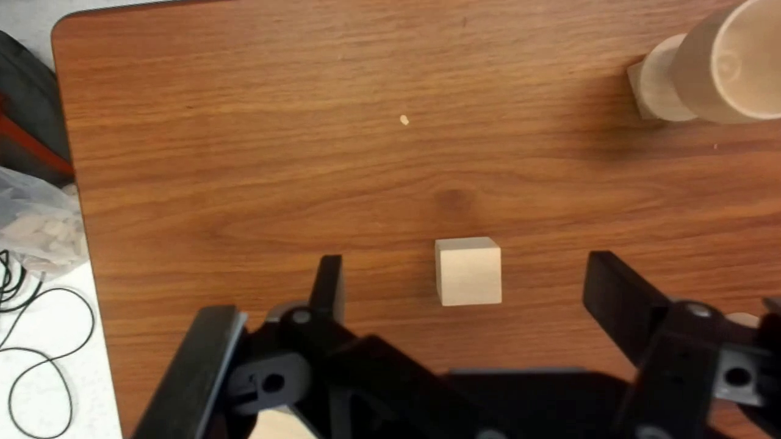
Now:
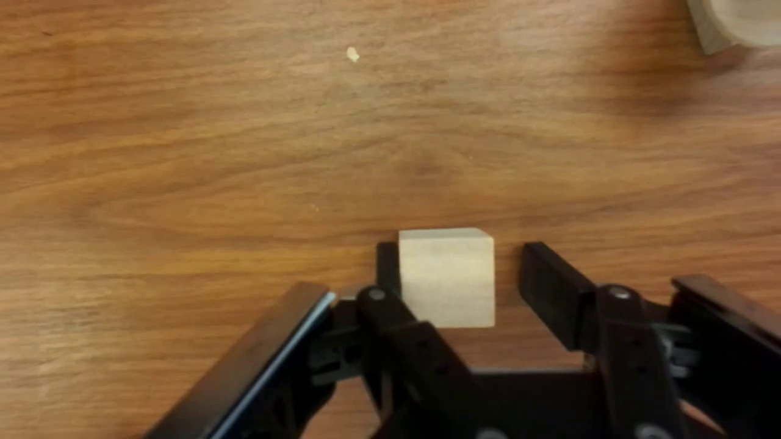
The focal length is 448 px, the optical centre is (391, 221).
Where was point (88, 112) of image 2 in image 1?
[219, 161]
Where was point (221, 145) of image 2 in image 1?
[313, 183]
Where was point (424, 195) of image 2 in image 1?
[453, 215]
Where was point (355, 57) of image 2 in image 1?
[406, 122]
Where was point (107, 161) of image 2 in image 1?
[233, 195]
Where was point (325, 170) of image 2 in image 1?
[385, 199]
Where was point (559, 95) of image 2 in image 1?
[545, 147]
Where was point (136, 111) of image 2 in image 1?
[253, 160]
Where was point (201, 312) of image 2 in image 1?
[299, 296]
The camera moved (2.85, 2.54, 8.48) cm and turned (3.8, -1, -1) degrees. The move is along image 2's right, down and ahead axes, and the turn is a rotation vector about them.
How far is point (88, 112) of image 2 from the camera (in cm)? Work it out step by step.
Match in image 1: (219, 161)
Lens distortion: small
Without the rotation = (219, 161) rotated by (-3.8, 1, 1) degrees = (230, 188)
Shift in x = 230 - 88 = 142 px
Pixels from centre = 230 - 391 = -161 px
Depth = (focal length * move right - pixels from centre * move ahead) / shift = (448 * 2.85 - (-161) * 8.48) / 142 = (1276.8 - (-1365.28)) / 142 = 2642.08 / 142 = 18.6 cm
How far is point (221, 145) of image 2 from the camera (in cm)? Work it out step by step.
Match in image 1: (313, 183)
Lens distortion: small
Without the rotation = (313, 183) rotated by (-3.8, 1, 1) degrees = (322, 212)
Shift in x = 322 - 221 = 101 px
Pixels from centre = 322 - 391 = -69 px
Depth = (focal length * move right - pixels from centre * move ahead) / shift = (448 * 2.85 - (-69) * 8.48) / 101 = (1276.8 - (-585.12)) / 101 = 1861.92 / 101 = 18.4 cm
